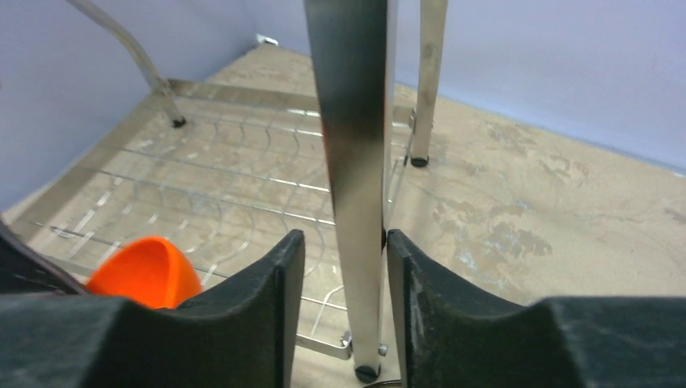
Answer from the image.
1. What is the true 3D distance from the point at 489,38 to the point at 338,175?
approx. 45 cm
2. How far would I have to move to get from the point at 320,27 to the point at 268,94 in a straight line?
approx. 41 cm
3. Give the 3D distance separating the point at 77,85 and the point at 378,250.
approx. 58 cm
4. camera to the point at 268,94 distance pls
approx. 47 cm
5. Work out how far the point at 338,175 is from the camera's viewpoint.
approx. 12 cm
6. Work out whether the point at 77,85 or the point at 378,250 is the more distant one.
the point at 77,85
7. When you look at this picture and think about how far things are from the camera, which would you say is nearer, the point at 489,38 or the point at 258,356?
the point at 258,356
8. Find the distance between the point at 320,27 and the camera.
approx. 8 cm
